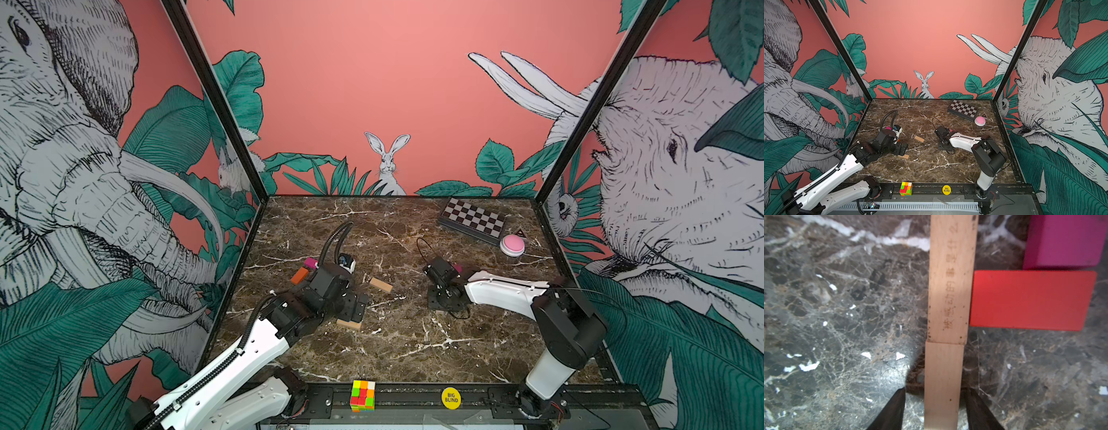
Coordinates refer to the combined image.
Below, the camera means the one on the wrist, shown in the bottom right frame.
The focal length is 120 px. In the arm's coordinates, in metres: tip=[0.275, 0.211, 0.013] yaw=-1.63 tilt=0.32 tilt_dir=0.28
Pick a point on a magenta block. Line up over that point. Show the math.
Magenta block: pixel (1065, 241)
Where the gripper would land: (934, 394)
Gap right in the image ≈ 0.066 m
Gap up in the image ≈ 0.094 m
Image right, in the arm's axes = (cos(yaw), sin(yaw)) = (cos(-1.63), sin(-1.63)) = (-0.059, -0.998)
Image up, in the arm's axes = (-sin(yaw), cos(yaw)) = (0.998, -0.059)
Move = gap right × image right + gap up × image up = 0.066 × (-0.059, -0.998) + 0.094 × (0.998, -0.059) = (0.090, -0.071) m
Target = tip + move = (0.275, 0.211) + (0.090, -0.071) = (0.365, 0.140) m
Length of the move = √(0.090² + (-0.071)²) = 0.115 m
Lined up already (within 0.02 m)? 0.115 ≥ 0.02, so no
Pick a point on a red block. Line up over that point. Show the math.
Red block: pixel (1030, 300)
Where the gripper would land: (934, 394)
Gap right in the image ≈ 0.054 m
Gap up in the image ≈ 0.067 m
Image right, in the arm's axes = (cos(yaw), sin(yaw)) = (cos(-1.63), sin(-1.63)) = (-0.059, -0.998)
Image up, in the arm's axes = (-sin(yaw), cos(yaw)) = (0.998, -0.059)
Move = gap right × image right + gap up × image up = 0.054 × (-0.059, -0.998) + 0.067 × (0.998, -0.059) = (0.064, -0.058) m
Target = tip + move = (0.275, 0.211) + (0.064, -0.058) = (0.339, 0.153) m
Length of the move = √(0.064² + (-0.058)²) = 0.086 m
Lined up already (within 0.02 m)? 0.086 ≥ 0.02, so no
